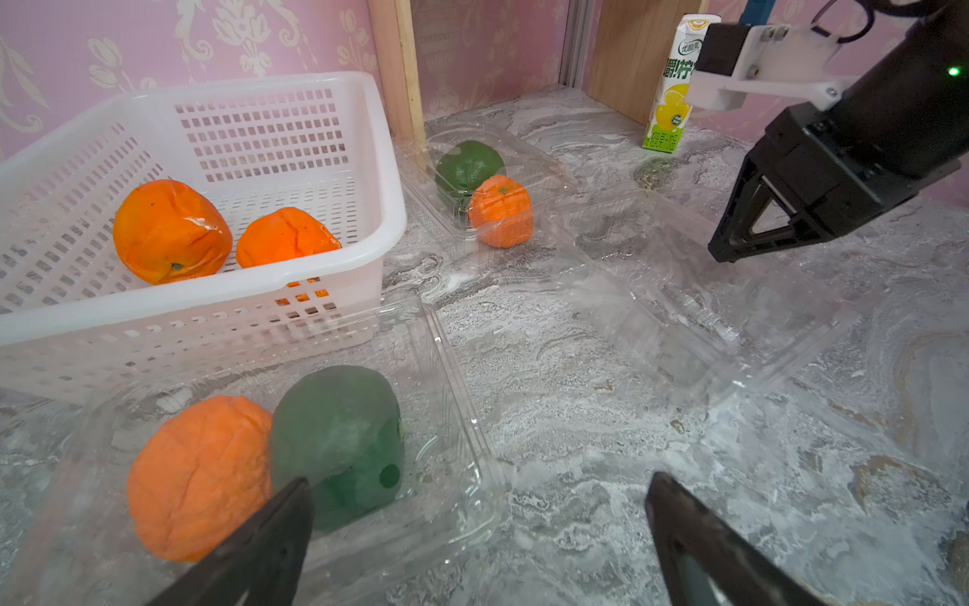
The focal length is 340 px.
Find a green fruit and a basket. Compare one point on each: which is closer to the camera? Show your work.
Green fruit: pixel (472, 162), depth ≈ 34.2 cm
Basket: pixel (270, 144), depth ≈ 40.8 cm
Comparison: 34.2 < 40.8
Closer to the camera: green fruit
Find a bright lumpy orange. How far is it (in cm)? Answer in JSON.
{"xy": [200, 485], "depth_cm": 14.3}
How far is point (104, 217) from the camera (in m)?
0.291
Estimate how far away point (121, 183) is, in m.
0.319
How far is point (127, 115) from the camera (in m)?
0.350
